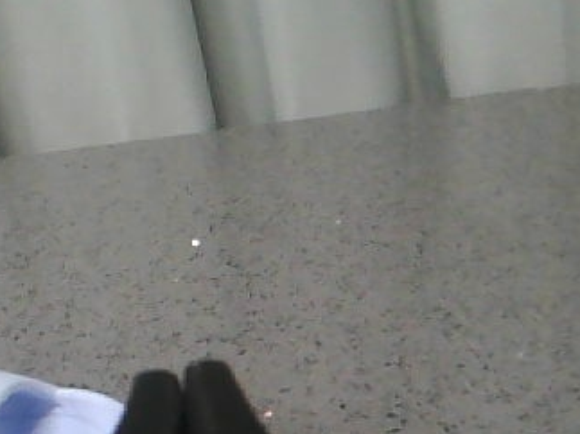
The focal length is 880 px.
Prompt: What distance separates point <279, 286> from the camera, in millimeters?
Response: Roughly 395 mm.

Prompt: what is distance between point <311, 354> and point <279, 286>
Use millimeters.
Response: Roughly 60 mm.

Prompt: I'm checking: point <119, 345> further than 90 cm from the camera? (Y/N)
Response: N.

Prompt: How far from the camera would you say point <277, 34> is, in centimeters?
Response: Roughly 61.5 cm.

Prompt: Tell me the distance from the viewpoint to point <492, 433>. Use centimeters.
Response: Roughly 28.7 cm.

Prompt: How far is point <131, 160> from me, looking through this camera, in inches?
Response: Roughly 23.3 in.

